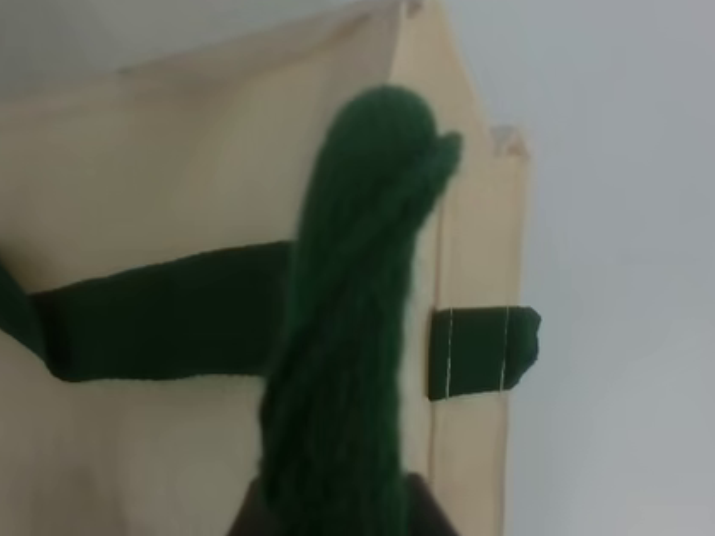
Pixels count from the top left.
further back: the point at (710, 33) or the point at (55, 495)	The point at (710, 33)
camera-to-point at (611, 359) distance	0.51 metres
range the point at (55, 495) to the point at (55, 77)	0.19 metres
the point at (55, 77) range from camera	0.48 metres
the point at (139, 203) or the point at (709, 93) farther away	The point at (709, 93)
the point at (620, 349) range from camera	0.51 metres
